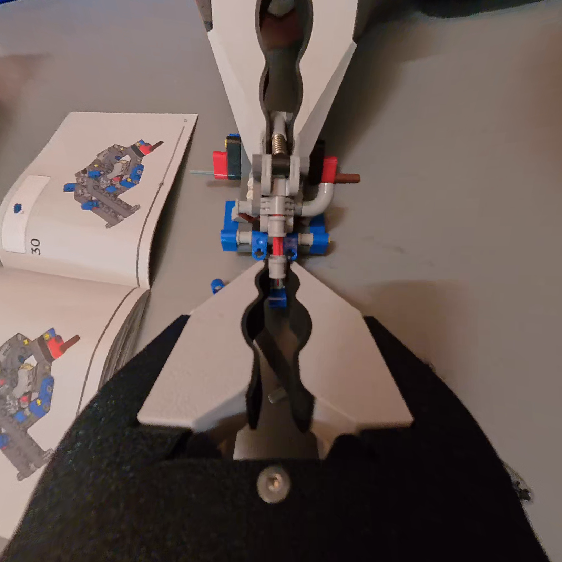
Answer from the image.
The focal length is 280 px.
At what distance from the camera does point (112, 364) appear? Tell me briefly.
About 144 mm.
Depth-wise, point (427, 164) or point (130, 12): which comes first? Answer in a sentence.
Point (427, 164) is nearer the lens.
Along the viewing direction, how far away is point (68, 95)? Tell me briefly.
Estimated at 224 mm.
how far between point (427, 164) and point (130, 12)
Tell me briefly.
Somewhere around 282 mm.
